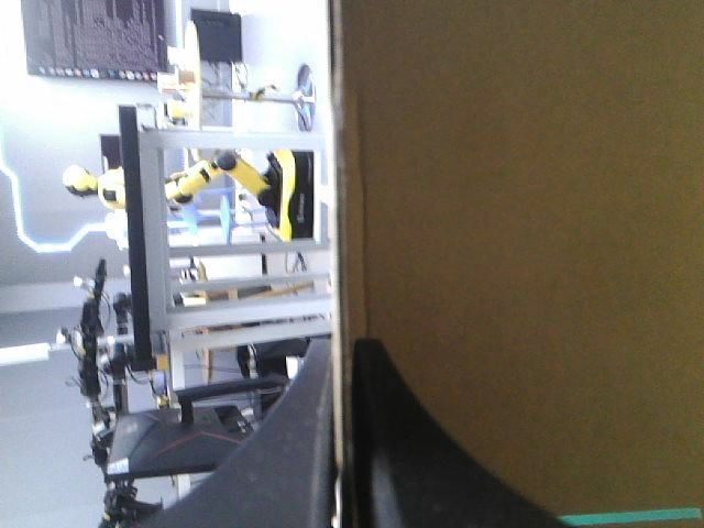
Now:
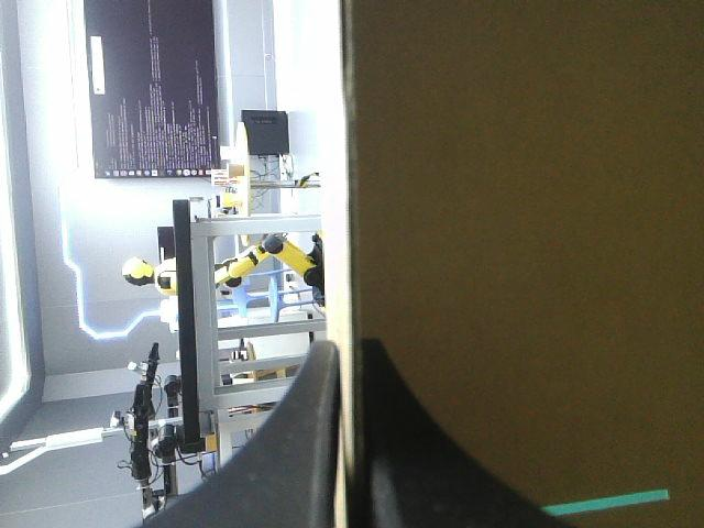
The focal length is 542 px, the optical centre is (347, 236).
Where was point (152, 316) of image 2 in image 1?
[97, 230]
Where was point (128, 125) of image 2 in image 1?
[63, 16]
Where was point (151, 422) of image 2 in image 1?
[99, 340]
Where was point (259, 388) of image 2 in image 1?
[211, 310]
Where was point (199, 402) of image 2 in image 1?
[150, 322]
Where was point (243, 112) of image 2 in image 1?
[193, 11]
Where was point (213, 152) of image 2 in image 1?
[160, 54]
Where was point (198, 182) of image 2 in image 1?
[143, 86]
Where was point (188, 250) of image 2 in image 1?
[136, 162]
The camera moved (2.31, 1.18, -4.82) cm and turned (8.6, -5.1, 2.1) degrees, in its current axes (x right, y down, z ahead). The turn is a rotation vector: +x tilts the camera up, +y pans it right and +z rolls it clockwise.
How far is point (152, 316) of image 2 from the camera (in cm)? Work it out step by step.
In image 1: (97, 230)
Lens distortion: small
Without the rotation = (97, 230) rotated by (-8.6, 5.1, -2.1) degrees = (153, 319)
Parallax in y = 319 − 316 = 3 px, too small to triangulate
Depth ≈ 519.6 cm
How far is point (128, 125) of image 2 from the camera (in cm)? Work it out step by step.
In image 1: (63, 16)
Lens distortion: small
Without the rotation = (63, 16) rotated by (-8.6, 5.1, -2.1) degrees = (127, 121)
Parallax in y = 121 − 125 = -4 px, too small to triangulate
Depth ≈ 498.1 cm
